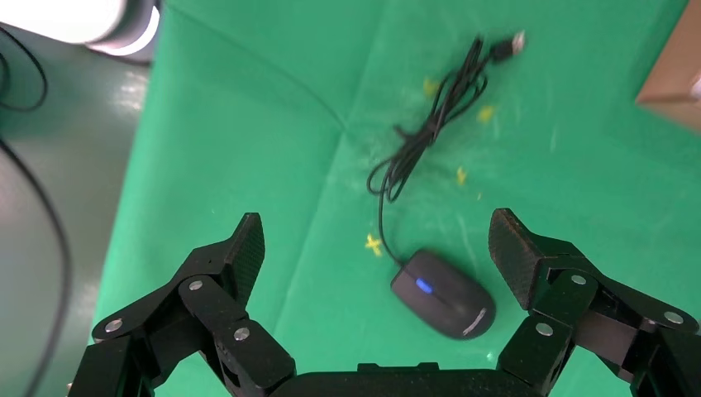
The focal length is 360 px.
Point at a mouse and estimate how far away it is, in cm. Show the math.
Pixel: (444, 294)
Endpoints: (402, 266), (487, 329)
Size in the image = √((487 - 402)² + (329 - 266)²) = 106 px
Actual size ≈ 10.1 cm
Depth = focal length · actual size / size in the image = 360 · 10.1 / 106 = 34.3 cm
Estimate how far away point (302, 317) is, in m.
0.33
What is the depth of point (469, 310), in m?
0.32
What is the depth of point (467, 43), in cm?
28.2
